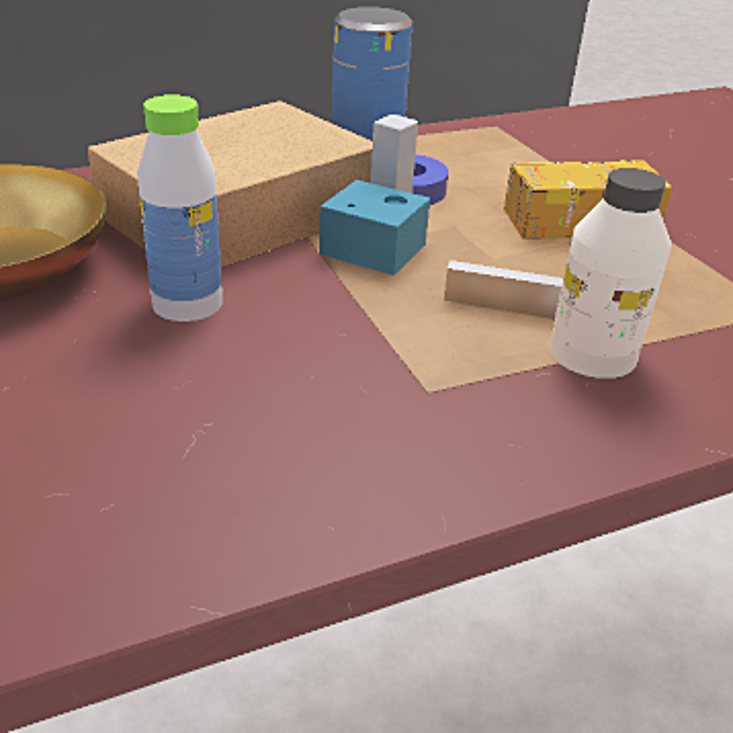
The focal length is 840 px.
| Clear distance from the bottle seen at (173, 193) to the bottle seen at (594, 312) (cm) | 21.3 |
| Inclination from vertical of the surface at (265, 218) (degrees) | 0 |
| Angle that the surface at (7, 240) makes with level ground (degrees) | 0 |
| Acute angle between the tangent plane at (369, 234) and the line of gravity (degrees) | 0 |
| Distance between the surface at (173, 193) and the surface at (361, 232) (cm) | 15.1 |
